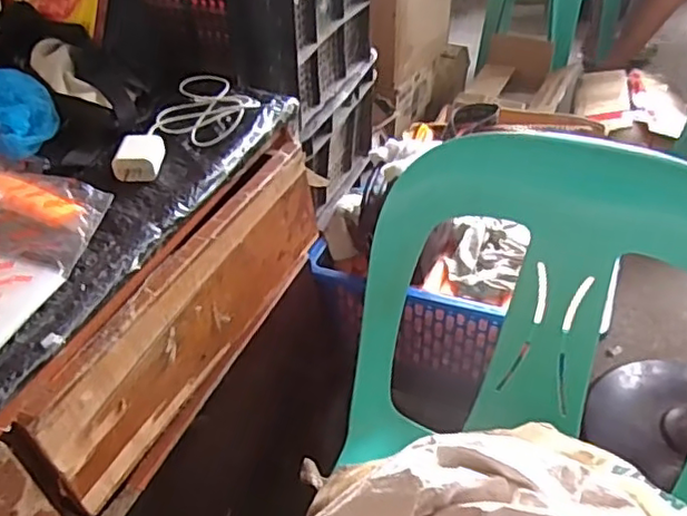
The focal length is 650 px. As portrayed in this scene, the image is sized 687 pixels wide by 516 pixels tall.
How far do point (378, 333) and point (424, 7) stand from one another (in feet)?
3.674

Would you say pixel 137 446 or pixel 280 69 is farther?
pixel 280 69

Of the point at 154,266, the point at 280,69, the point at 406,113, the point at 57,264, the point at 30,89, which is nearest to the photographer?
the point at 57,264

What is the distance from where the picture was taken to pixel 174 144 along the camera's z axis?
0.671m

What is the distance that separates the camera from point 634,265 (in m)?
1.580

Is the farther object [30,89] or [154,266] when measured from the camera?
[30,89]

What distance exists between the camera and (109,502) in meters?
0.576

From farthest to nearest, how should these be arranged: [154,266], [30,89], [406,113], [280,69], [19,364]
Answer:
[406,113] → [280,69] → [30,89] → [154,266] → [19,364]

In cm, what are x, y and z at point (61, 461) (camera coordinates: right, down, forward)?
(-22.7, 16.3, 50.2)

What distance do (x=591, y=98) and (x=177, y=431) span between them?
5.134 ft

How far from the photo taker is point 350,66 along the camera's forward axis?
3.369 ft

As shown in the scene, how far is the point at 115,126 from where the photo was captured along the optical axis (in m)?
0.673

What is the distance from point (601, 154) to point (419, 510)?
1.221 feet

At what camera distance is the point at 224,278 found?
64.9cm

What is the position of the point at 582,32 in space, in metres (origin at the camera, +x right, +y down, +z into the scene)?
(0.817, -0.780, 2.354)

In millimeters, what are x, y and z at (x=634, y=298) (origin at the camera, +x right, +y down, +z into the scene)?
(653, 91, 1555)

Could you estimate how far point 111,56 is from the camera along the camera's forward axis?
29.84 inches

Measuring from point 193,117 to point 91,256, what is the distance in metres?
0.236

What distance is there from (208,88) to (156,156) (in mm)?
154

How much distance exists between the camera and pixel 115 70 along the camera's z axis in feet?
2.483

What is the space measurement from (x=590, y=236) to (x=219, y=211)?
36.9 cm

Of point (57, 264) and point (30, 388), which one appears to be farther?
point (57, 264)

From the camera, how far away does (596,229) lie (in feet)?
2.192
